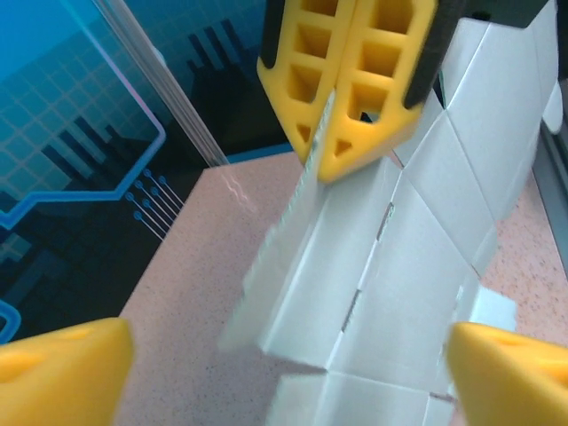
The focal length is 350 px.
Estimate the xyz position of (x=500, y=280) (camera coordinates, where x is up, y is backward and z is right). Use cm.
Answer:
(-8.2, -41.1, 26.0)

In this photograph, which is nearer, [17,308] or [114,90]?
[17,308]

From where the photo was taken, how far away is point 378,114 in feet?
0.364

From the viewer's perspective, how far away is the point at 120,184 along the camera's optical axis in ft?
2.294

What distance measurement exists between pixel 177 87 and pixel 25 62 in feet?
1.000

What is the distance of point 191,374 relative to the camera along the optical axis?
0.505 meters

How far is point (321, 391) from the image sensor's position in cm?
14.6

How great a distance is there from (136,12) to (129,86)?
0.492 feet

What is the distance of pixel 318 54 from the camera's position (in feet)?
0.362

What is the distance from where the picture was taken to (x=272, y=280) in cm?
11.3

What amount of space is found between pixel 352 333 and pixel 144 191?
688 mm

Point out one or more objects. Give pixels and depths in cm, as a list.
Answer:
- sheet (399, 267): 18.2 cm

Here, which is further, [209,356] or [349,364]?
[209,356]

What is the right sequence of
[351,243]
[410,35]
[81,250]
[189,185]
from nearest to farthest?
[410,35]
[351,243]
[81,250]
[189,185]

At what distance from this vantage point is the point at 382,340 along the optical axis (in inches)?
7.11

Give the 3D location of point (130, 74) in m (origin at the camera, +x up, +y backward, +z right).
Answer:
(0.301, -0.746, -0.333)

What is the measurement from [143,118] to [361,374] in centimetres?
75.1

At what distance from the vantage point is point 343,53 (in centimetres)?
9.6
